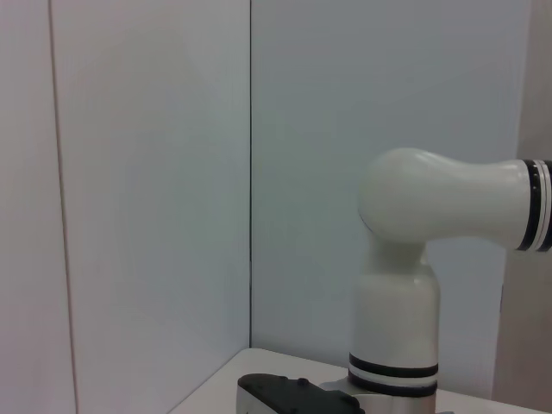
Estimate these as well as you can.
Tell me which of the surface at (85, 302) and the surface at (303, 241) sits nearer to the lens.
the surface at (85, 302)
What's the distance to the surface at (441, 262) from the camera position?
roughly 31 in
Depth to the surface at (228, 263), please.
roughly 33 in
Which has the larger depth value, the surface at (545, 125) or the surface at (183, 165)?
the surface at (545, 125)
